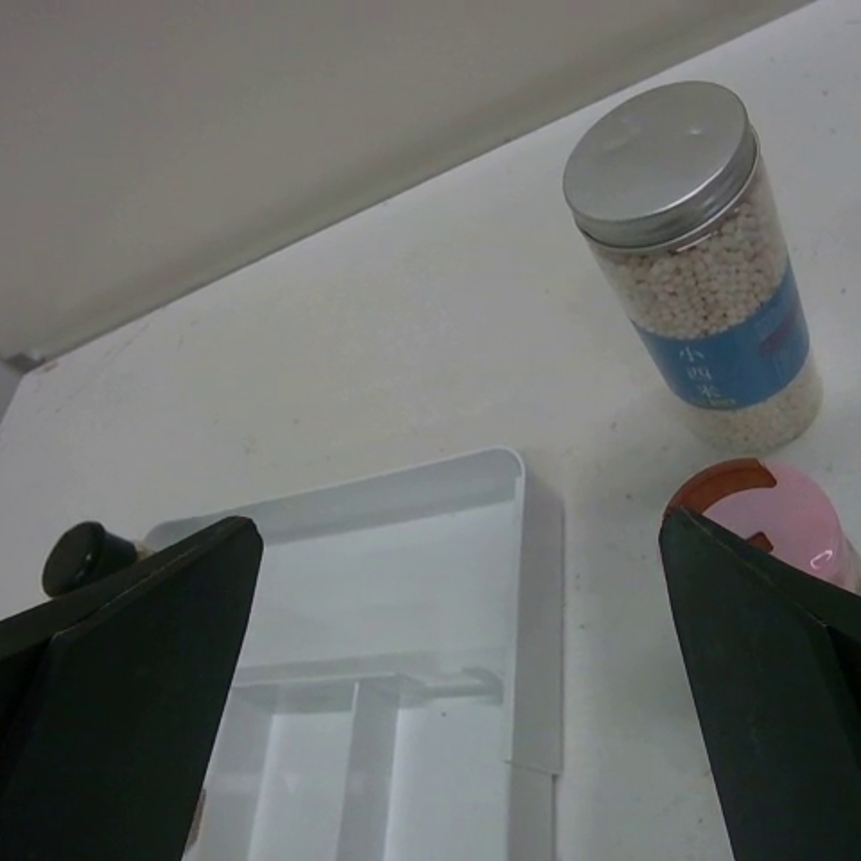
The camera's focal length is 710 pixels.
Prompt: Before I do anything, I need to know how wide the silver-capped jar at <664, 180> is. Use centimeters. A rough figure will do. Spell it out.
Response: Five centimetres.

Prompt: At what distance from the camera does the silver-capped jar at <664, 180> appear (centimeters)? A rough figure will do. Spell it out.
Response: Twenty centimetres.

